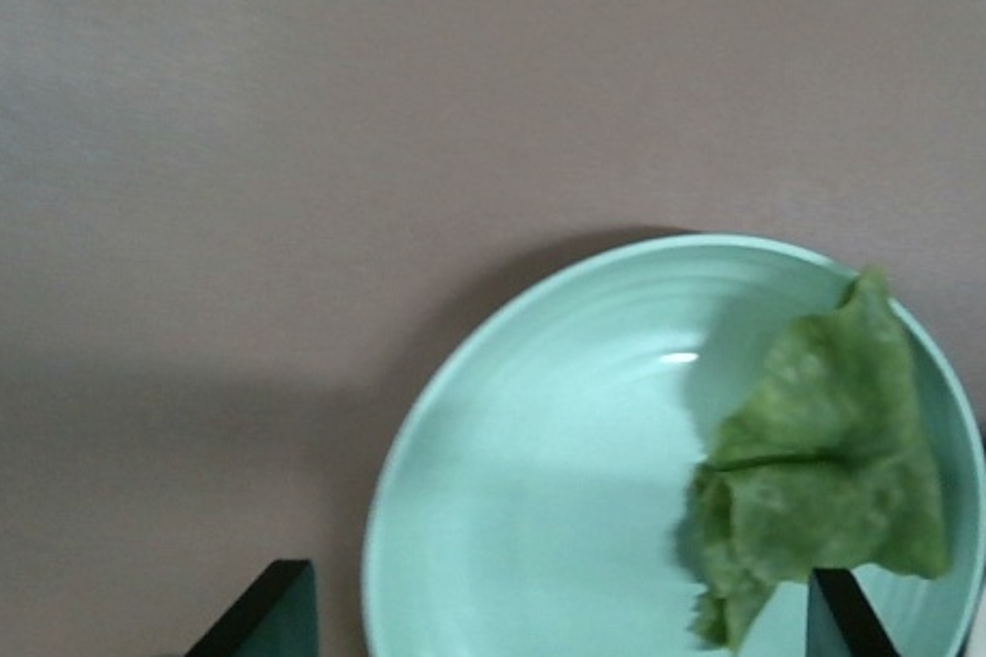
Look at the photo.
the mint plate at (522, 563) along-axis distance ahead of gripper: 8.9 cm
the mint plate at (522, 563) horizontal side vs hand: left
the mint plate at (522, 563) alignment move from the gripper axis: 1.9 cm to the left / 2.9 cm down
